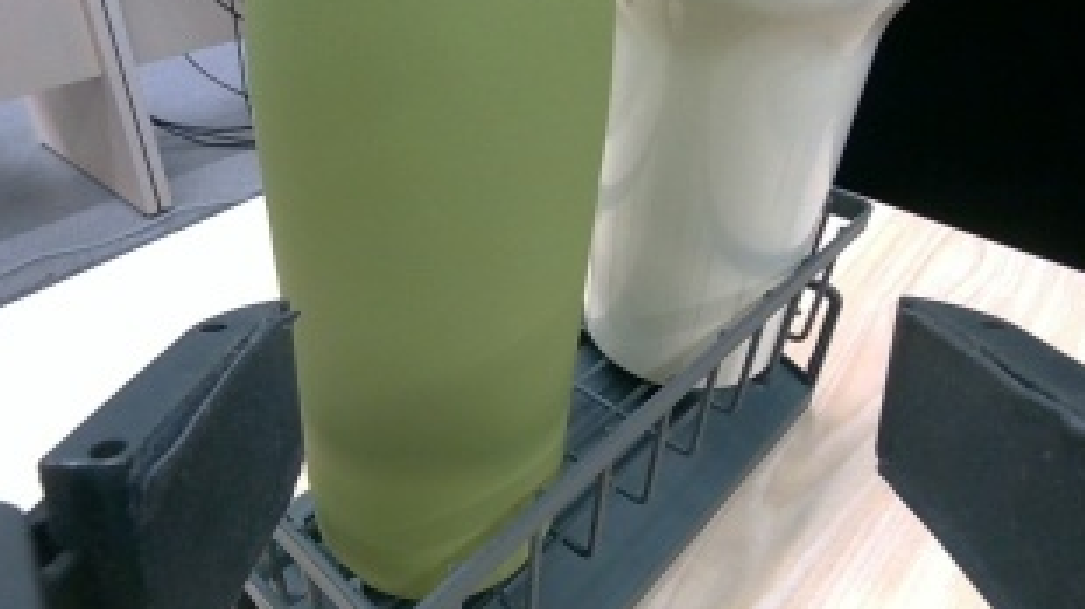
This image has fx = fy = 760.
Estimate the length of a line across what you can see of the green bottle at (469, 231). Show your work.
Actual span ≈ 6.1 cm
Opposite edges: (274, 231), (589, 231)
Span in the image = 589 - 274 = 315 px
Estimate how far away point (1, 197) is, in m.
1.727
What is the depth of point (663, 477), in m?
0.282
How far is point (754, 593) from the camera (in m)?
0.266
